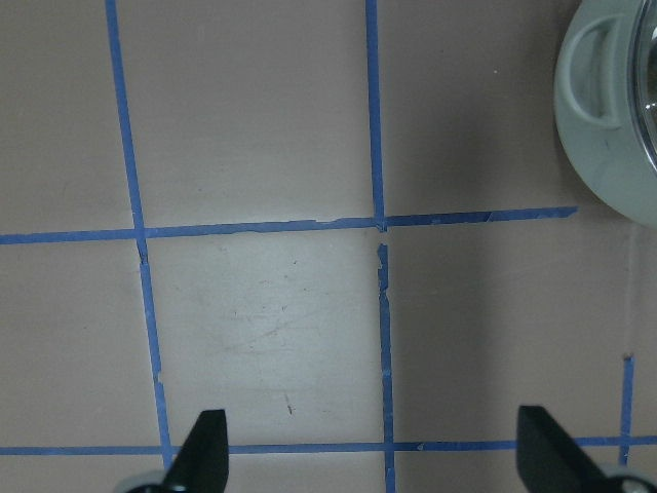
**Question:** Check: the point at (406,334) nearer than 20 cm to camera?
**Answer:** No

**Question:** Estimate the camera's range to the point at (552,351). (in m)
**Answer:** About 0.475 m

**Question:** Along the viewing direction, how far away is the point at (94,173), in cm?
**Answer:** About 46.7 cm

